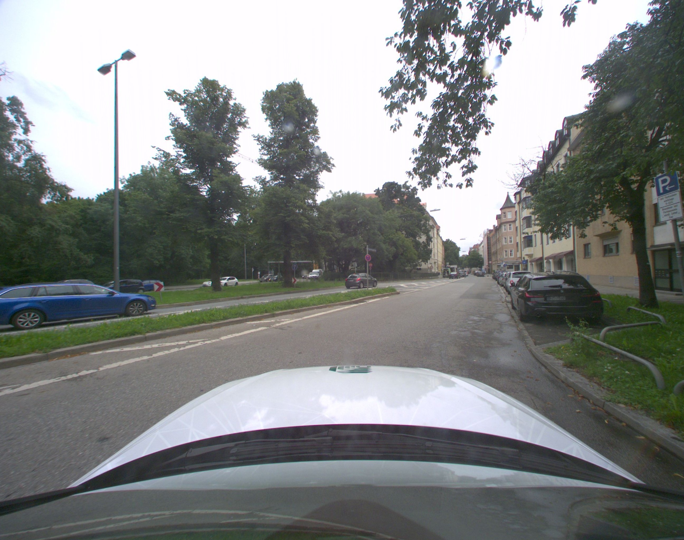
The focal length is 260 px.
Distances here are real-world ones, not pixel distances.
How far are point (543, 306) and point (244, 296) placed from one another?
55.1 feet

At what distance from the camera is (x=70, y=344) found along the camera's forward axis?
5055 mm

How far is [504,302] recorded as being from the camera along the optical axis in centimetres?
1260

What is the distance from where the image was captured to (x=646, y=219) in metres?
14.8

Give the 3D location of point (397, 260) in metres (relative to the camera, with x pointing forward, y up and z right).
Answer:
(52.05, 1.65, 10.25)

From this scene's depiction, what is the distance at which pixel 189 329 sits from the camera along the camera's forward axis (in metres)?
6.52

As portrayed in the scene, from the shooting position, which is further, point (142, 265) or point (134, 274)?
point (134, 274)

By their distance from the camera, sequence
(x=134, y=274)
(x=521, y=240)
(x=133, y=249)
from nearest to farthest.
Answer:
1. (x=133, y=249)
2. (x=134, y=274)
3. (x=521, y=240)

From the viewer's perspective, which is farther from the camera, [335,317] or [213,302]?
[213,302]

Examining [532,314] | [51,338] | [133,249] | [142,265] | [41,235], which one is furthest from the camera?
[142,265]

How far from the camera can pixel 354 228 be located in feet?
126

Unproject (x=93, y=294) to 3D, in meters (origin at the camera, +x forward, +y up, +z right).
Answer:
(9.35, -0.92, -9.25)

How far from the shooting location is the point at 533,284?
7160 millimetres

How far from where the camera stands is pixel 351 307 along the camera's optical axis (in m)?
10.8

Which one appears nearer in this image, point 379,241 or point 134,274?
point 379,241

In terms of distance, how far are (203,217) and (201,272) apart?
58696mm

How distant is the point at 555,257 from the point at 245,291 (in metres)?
32.8

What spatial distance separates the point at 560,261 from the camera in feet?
102

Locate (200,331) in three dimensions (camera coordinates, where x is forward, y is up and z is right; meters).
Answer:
(6.57, -1.61, -3.75)

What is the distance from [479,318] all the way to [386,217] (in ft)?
135

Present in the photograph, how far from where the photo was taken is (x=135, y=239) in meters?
42.9

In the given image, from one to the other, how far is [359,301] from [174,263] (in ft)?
145

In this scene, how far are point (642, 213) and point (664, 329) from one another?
15771 millimetres
